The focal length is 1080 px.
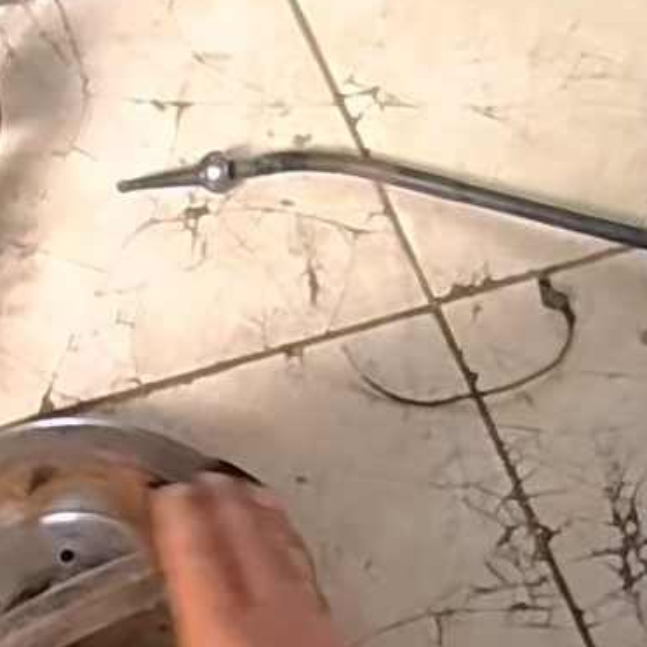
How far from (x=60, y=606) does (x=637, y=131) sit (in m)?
0.699

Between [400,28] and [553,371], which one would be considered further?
[400,28]

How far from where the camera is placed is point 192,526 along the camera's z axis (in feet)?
1.447

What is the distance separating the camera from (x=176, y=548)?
43.1cm

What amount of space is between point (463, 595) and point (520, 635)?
0.049 m

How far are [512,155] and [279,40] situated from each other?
8.81 inches

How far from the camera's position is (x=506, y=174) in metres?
0.913

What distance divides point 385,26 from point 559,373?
34.7 centimetres

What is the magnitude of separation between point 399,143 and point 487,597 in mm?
380

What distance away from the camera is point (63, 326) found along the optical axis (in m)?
0.819

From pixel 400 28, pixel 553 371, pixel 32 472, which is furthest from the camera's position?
pixel 400 28

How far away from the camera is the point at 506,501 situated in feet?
2.607

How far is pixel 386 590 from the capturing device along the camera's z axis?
29.59 inches

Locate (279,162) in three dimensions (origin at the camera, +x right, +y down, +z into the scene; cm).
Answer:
(-3.7, -13.0, 89.5)

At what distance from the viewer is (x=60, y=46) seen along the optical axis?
93.4 cm

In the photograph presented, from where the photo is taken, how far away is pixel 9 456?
738 millimetres

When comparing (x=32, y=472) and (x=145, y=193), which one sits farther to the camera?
(x=145, y=193)

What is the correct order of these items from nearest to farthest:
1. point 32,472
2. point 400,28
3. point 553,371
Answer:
point 32,472 < point 553,371 < point 400,28

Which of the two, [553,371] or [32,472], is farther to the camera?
[553,371]

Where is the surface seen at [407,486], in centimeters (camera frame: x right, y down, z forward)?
(6.1, 12.0, 79.4)

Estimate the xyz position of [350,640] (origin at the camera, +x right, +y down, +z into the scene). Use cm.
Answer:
(1.8, 21.7, 73.2)

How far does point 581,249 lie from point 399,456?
231mm

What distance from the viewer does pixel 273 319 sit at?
839 millimetres
